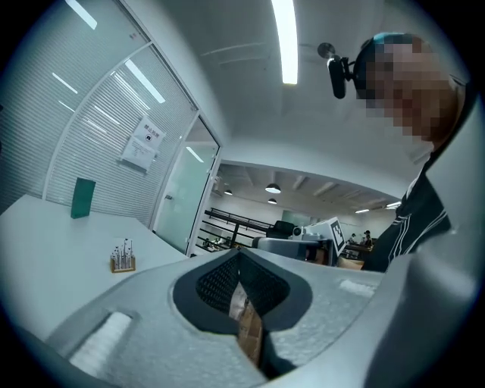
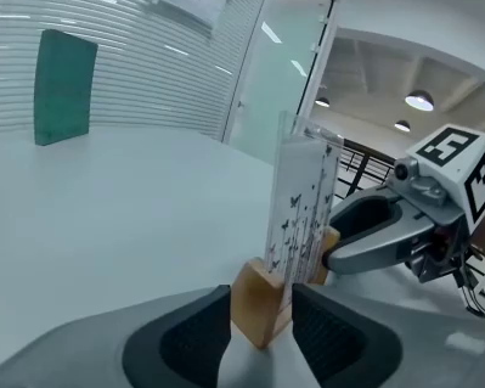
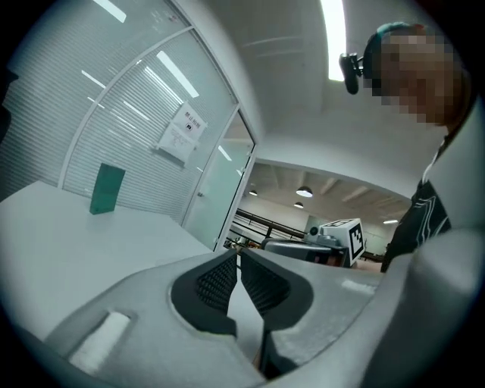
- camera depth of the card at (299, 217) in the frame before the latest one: 0.3 ft
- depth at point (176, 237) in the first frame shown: 6.6 ft
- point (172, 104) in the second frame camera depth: 2.4 ft
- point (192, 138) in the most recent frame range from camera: 3.2 ft
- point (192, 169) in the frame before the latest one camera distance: 1.3 ft
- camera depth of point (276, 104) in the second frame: 5.8 ft
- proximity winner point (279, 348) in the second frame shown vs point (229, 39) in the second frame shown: point (279, 348) in the second frame shown
